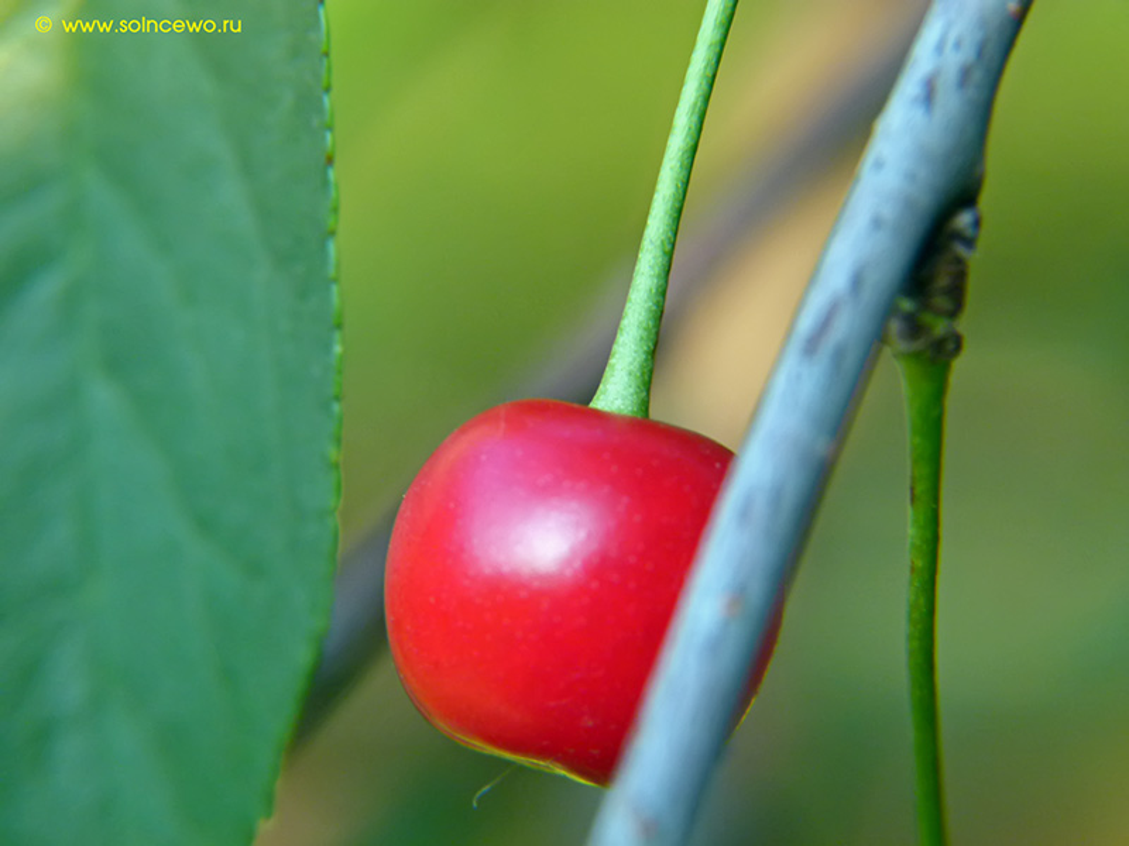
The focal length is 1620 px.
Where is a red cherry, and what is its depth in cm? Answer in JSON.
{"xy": [546, 575], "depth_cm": 7.8}
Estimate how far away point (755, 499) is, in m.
0.06
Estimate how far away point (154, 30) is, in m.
0.07
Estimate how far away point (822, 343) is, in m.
0.06
